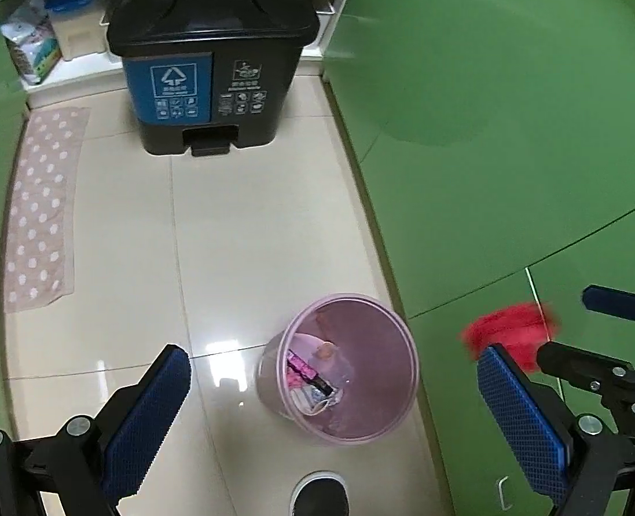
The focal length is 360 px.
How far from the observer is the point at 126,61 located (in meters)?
0.520

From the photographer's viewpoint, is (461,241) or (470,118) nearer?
(470,118)

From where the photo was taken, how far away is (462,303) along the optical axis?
1.853 ft

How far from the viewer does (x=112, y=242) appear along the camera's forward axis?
0.712m

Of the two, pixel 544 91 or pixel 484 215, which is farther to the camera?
pixel 484 215

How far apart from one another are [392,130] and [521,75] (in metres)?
0.349

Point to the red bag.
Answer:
(507, 326)

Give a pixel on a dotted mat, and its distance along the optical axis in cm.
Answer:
[40,207], 68.3 cm

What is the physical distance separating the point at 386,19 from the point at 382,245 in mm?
531

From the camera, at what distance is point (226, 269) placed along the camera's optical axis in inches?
30.00

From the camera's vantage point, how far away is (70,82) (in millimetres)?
739

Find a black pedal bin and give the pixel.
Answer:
(209, 51)

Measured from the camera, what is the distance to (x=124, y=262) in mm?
707

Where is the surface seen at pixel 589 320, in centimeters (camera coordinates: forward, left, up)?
(32.5, -32.0, -7.6)

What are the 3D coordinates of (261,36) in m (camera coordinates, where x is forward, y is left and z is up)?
(0.544, 0.104, 0.397)

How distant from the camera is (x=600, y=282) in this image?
0.308 metres

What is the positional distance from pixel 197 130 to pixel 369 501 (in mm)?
946

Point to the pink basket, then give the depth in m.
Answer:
(388,370), 0.546 m

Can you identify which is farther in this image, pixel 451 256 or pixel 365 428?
pixel 451 256

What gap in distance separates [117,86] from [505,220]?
3.424 ft

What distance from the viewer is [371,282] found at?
832 millimetres
